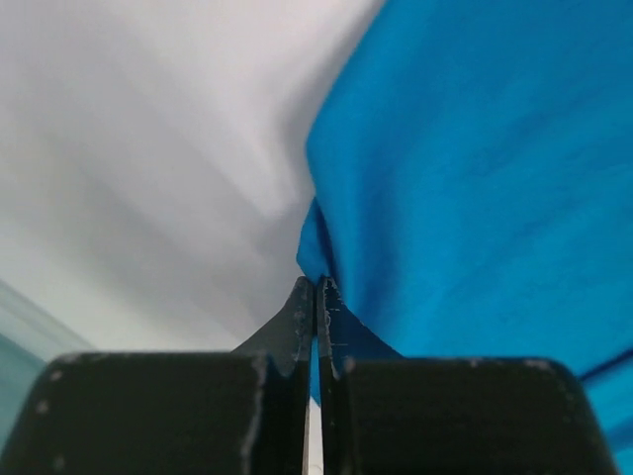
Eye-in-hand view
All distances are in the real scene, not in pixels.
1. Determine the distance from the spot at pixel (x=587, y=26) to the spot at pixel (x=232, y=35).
11cm.
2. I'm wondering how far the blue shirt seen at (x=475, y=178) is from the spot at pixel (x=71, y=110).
15cm.
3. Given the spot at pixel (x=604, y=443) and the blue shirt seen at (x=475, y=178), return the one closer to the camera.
The spot at pixel (x=604, y=443).
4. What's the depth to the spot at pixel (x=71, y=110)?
14cm.
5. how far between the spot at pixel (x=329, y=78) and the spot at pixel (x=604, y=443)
12cm.
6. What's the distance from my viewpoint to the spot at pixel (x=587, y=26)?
12cm.
